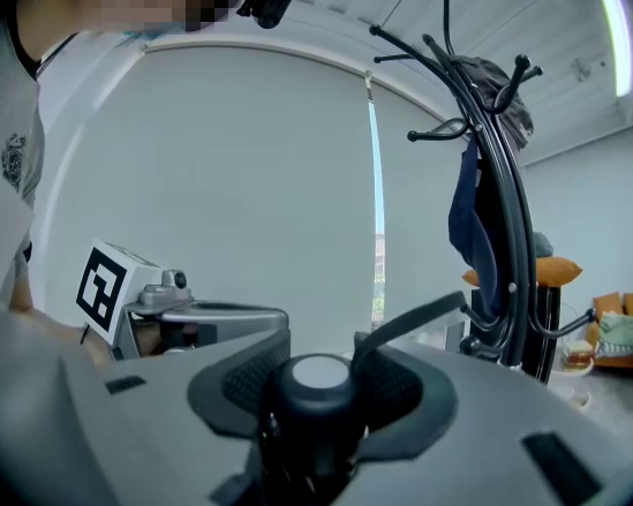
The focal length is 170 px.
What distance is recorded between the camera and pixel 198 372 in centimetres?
5.5

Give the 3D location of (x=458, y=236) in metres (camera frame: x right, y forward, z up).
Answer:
(0.217, 0.218, 0.024)

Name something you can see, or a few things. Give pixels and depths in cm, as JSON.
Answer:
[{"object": "umbrella", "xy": [469, 227], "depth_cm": 19.1}]

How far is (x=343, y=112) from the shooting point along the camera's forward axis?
845 mm

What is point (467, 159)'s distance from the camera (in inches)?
7.82

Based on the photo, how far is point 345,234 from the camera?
764 millimetres

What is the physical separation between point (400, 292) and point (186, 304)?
88.0 cm

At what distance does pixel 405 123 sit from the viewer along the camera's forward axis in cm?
100.0

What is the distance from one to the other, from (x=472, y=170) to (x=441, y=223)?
3.199 ft

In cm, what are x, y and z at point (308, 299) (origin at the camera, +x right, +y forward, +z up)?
(-3.4, 69.2, -18.7)

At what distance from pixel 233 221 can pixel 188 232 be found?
0.179 m

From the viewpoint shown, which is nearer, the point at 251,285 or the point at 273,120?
the point at 251,285

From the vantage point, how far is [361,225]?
2.600ft

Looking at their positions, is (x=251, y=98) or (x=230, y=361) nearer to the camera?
(x=230, y=361)

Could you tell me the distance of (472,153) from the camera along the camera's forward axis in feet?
0.620

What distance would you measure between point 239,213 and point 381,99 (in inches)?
50.10

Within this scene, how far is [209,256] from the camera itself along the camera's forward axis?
60.0 centimetres

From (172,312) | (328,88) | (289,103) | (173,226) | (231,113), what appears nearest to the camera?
(172,312)
